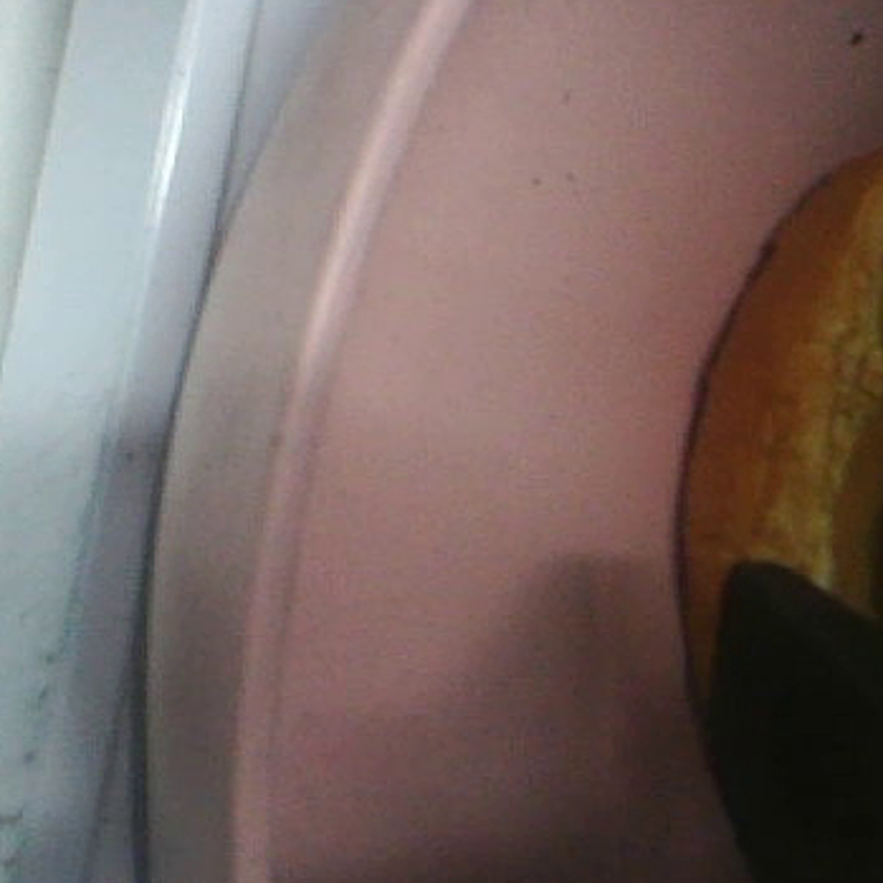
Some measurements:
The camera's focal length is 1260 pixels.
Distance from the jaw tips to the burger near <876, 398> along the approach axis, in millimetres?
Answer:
Estimated 35 mm.
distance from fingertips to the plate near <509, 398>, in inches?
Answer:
Close to 1.8 in.
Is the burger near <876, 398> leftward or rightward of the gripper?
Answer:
Right!
